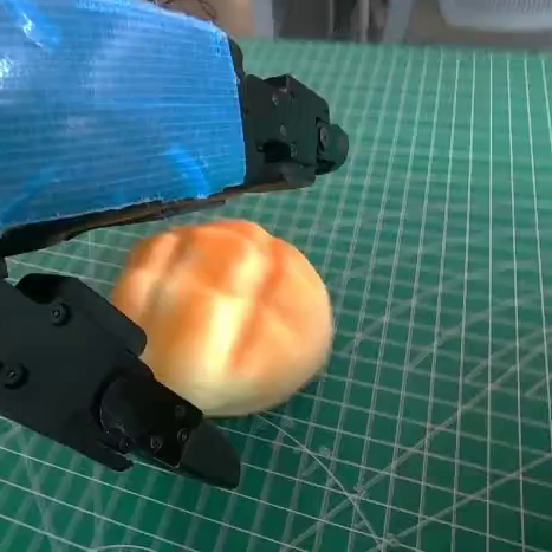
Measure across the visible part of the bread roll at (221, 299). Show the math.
Physical size ≈ 6.9 cm
Edges: (183, 226), (277, 405)
Apparent size = √((277 − 183)² + (405 − 226)²) = 202 px
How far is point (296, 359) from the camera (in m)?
0.145
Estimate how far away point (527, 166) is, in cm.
22.7
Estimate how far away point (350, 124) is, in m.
0.263
